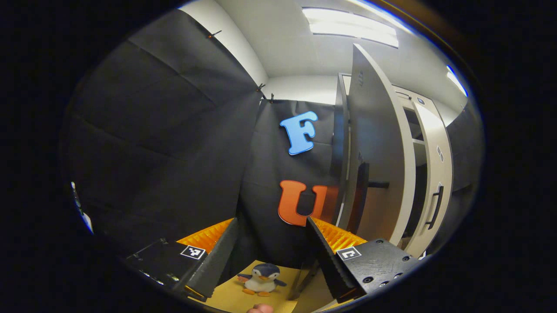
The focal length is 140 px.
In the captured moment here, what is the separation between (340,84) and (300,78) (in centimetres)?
136.6

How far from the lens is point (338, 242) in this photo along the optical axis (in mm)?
87

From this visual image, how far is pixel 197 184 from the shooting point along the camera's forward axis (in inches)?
18.55

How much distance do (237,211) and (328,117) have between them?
0.89 metres

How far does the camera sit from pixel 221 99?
1.788 ft

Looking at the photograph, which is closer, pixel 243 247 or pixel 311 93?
pixel 243 247

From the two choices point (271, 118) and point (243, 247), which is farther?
point (271, 118)

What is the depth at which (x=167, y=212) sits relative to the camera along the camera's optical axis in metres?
0.33

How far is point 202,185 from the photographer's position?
0.49 meters

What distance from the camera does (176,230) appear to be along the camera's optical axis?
1.153 feet

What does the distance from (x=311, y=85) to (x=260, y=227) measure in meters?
1.65

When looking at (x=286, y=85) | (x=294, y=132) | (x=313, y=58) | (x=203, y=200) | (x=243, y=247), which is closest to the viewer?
(x=203, y=200)

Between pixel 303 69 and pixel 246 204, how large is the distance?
1.72 m

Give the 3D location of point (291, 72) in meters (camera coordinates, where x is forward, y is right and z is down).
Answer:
(1.443, 0.178, -1.252)

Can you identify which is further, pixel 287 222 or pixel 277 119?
pixel 277 119

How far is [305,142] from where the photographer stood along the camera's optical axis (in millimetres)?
858

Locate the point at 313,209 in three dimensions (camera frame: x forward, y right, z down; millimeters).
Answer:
(717, 206, 321)

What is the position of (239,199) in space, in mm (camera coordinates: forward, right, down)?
(704, -202, 250)

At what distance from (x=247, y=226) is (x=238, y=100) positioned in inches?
30.95

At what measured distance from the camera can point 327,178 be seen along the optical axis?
79.0cm

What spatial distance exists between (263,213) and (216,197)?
282 millimetres

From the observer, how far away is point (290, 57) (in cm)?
115.7

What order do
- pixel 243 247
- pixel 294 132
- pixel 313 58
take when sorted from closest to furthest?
pixel 243 247
pixel 294 132
pixel 313 58
